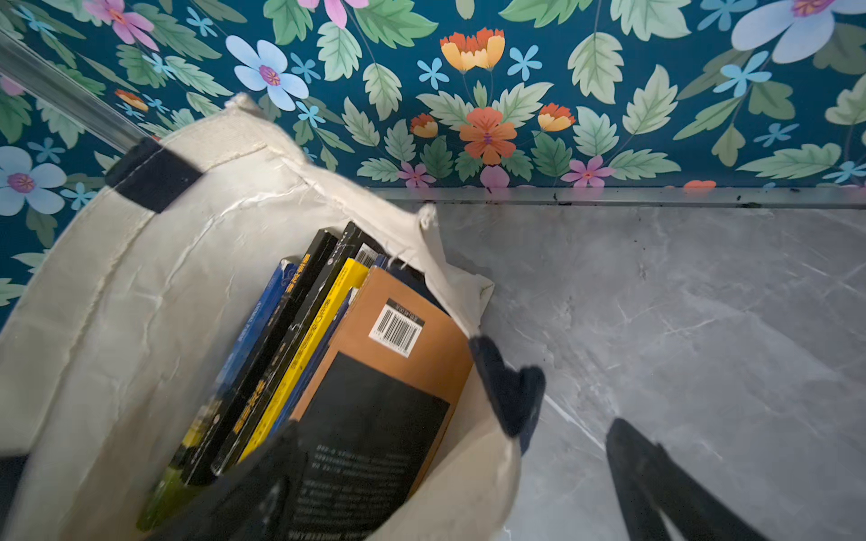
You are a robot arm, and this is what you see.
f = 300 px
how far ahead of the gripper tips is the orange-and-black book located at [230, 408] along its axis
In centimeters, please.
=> 9.6 cm
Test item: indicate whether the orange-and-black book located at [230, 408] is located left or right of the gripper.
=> Left
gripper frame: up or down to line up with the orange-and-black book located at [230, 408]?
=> Down
